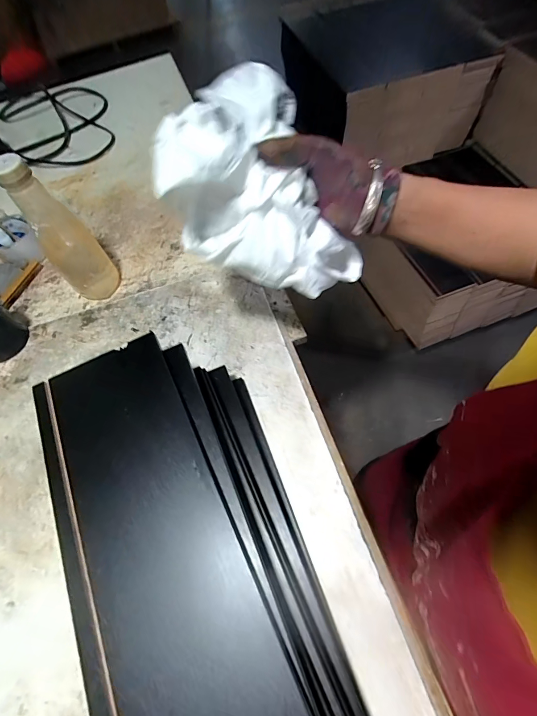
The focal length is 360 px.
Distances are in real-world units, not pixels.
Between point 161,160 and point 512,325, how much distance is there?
4.958 ft

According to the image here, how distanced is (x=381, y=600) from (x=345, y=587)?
0.036 metres

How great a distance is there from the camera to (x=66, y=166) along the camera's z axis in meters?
0.832

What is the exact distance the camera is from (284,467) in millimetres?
435

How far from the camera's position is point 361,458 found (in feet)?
4.261

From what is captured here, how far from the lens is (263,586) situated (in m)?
0.270

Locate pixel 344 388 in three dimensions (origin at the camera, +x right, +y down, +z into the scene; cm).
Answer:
(30.7, 12.3, 144.2)

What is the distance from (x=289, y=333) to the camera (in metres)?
0.540

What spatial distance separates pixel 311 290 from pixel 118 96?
1.022m

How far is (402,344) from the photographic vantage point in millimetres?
1495

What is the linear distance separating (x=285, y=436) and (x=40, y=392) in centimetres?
27.4

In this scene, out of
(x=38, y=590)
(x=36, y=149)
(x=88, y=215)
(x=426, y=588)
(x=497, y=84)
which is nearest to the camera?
(x=426, y=588)

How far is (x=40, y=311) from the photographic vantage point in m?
0.615

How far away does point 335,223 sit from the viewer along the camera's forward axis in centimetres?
35.5

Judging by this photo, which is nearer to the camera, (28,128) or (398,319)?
(28,128)

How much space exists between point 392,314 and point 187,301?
1.051m

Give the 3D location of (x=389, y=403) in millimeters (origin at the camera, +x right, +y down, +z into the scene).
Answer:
(481, 180, 1417)

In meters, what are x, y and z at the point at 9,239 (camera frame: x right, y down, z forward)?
(-0.467, -0.214, 0.643)

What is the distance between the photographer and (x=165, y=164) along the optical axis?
1.058 ft

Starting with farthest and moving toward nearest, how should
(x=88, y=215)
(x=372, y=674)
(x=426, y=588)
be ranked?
(x=88, y=215) > (x=372, y=674) > (x=426, y=588)

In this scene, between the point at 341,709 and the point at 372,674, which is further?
the point at 372,674

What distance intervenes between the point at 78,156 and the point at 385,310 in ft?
3.816

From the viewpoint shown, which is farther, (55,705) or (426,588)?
(55,705)
